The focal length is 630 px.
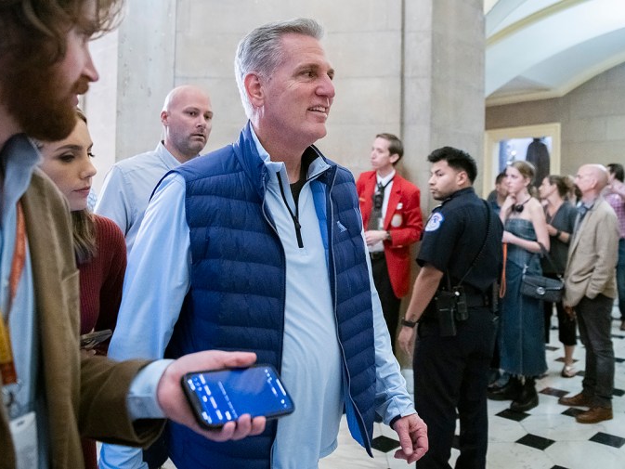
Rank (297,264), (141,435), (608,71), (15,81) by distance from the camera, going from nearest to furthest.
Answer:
(15,81) < (141,435) < (297,264) < (608,71)

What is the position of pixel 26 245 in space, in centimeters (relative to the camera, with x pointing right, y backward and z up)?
(-41, -90, -2)

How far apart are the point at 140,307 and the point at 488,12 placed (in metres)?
6.62

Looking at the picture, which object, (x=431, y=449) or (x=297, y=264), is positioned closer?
(x=297, y=264)

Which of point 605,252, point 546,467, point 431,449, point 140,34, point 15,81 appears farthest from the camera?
point 140,34

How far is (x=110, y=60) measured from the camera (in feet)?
17.6

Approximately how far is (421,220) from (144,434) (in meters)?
3.93

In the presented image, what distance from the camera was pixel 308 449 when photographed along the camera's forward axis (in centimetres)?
161

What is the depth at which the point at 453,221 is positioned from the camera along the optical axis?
3.10 m

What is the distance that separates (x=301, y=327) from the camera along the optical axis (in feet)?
5.26

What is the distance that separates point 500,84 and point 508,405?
7.32m

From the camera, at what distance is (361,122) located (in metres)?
5.01

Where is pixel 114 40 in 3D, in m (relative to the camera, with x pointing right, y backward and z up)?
(-1.67, -5.32, 1.64)

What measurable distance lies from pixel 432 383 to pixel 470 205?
90 cm

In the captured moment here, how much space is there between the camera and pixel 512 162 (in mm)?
4929

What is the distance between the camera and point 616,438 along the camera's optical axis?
407 centimetres

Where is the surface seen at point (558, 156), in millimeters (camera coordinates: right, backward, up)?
(4801, -12227, 1522)

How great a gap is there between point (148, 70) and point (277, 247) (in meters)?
4.16

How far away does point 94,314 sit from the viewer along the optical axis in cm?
182

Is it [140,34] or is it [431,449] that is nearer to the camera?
[431,449]

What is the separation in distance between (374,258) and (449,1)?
7.13 ft

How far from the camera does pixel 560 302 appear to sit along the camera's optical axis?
5.14 meters

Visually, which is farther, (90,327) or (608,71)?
(608,71)
